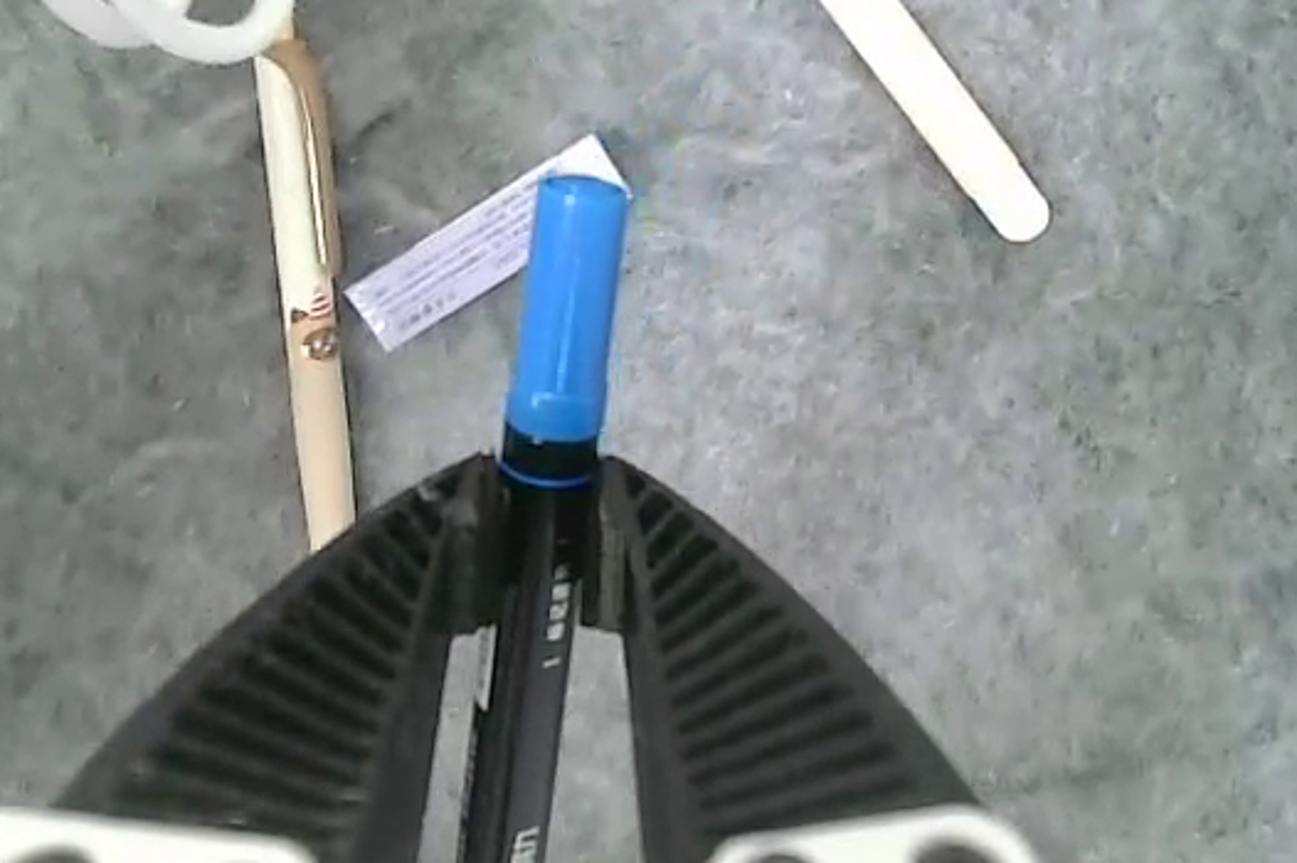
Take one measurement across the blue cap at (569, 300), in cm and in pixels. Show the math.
True size ≈ 3.1 cm
Edge pixels: (552, 441), (584, 177)
Size in pixels = √((584 - 552)² + (441 - 177)²) = 266 px
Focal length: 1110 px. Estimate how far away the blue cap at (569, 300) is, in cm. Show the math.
Distance from the camera = focal length · true size / size in pixels = 1110 · 3.1 / 266 = 12.9 cm
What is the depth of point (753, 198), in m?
0.24
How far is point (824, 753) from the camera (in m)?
0.09
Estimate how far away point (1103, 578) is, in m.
0.26
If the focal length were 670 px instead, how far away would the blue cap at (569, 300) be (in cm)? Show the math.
Distance from the camera = focal length · true size / size in pixels = 670 · 3.1 / 266 = 7.8 cm
